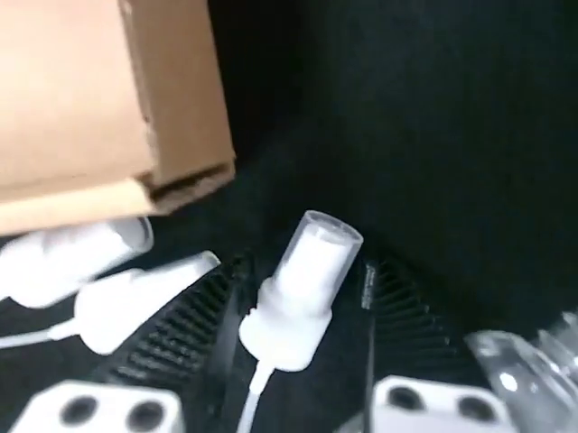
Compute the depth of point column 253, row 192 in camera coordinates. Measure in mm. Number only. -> 125
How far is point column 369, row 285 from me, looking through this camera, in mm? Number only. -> 113
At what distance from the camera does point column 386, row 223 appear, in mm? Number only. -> 120
